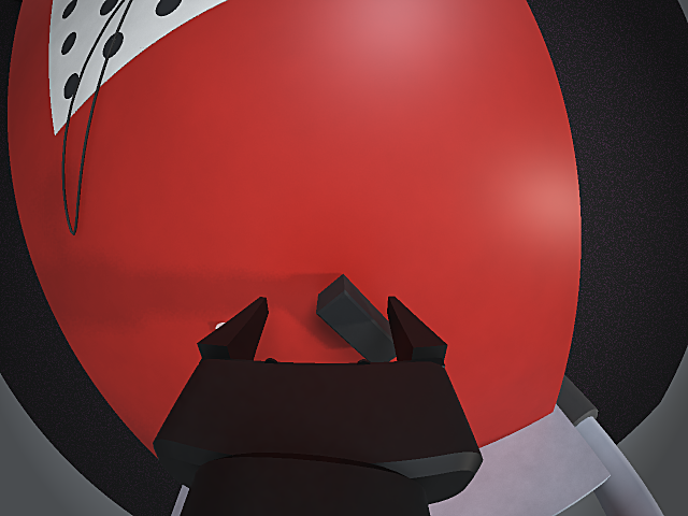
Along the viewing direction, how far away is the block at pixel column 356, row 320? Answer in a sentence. The block at pixel column 356, row 320 sits about 6.3 inches away.
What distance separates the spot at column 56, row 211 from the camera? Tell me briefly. About 6.1 inches.
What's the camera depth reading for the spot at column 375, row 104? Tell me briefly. 6.0 inches or so.
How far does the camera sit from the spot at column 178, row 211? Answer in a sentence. That's 6.5 inches.
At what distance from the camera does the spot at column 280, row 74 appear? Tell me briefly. About 5.7 inches.
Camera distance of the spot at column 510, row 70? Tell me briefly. 5.6 inches or so.
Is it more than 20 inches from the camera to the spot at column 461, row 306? no
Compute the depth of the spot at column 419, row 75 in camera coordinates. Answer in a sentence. The depth is 5.8 inches.
